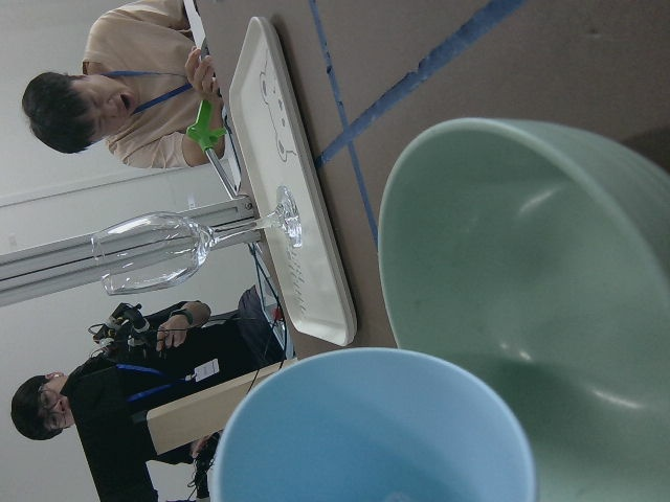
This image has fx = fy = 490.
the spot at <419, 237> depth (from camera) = 20 centimetres
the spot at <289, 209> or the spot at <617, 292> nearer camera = the spot at <617, 292>
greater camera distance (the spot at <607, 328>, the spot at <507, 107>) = the spot at <507, 107>
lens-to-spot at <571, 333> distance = 18 centimetres
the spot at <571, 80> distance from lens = 17 centimetres
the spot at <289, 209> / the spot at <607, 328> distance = 39 centimetres
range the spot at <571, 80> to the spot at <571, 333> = 9 centimetres
